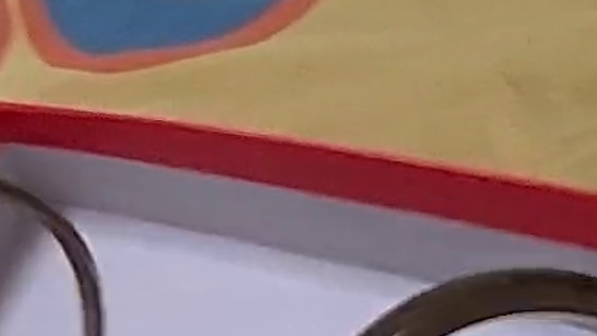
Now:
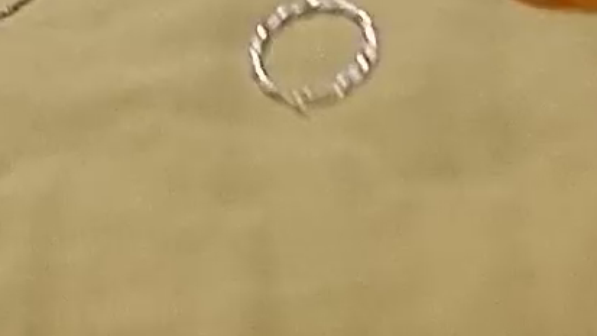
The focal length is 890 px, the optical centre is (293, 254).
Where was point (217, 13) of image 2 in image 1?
out of view
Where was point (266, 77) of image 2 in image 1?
out of view
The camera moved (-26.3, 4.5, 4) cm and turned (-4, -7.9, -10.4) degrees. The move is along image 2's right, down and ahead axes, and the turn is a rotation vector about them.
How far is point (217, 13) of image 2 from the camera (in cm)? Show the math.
Same point in image 1: out of view, so can't triangulate
Estimated depth ≈ 28.1 cm
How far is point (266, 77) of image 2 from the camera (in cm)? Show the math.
Same point in image 1: out of view, so can't triangulate
Estimated depth ≈ 26.0 cm
